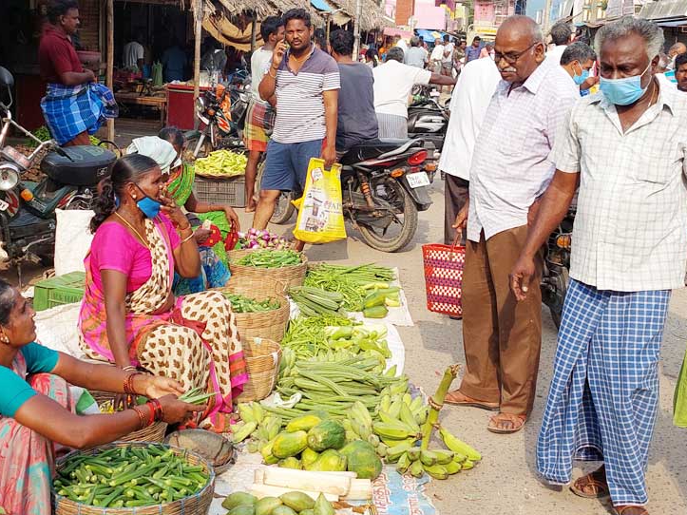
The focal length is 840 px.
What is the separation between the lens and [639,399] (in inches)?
146

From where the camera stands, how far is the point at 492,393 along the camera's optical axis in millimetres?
5034

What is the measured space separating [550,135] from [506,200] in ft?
1.36

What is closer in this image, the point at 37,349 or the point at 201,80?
the point at 37,349

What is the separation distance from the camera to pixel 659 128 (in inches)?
139

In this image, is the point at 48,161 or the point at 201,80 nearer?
the point at 48,161

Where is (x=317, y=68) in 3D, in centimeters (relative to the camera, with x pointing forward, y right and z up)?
(749, -23, 167)

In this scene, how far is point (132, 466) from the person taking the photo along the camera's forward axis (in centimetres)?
328

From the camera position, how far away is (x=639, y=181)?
3.58 m

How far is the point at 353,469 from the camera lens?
3953mm

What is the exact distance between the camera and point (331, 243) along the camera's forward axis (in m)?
9.20

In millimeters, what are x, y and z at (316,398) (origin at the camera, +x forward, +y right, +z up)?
(4746, -150, -794)

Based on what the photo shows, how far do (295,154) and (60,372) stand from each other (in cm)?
455

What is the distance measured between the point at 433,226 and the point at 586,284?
6683mm

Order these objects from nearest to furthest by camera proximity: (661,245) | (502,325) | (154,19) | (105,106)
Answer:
(661,245), (502,325), (105,106), (154,19)

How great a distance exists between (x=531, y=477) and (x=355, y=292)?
2.89 m

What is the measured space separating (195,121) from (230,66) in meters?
6.71

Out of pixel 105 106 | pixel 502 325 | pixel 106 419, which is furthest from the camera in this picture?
pixel 105 106

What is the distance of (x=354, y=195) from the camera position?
891 cm

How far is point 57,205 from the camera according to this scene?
7.07 meters

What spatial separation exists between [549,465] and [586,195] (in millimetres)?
1292

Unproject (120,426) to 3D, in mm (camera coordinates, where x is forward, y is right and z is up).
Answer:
(3080, -816, -616)

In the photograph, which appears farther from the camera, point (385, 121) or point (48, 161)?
point (385, 121)
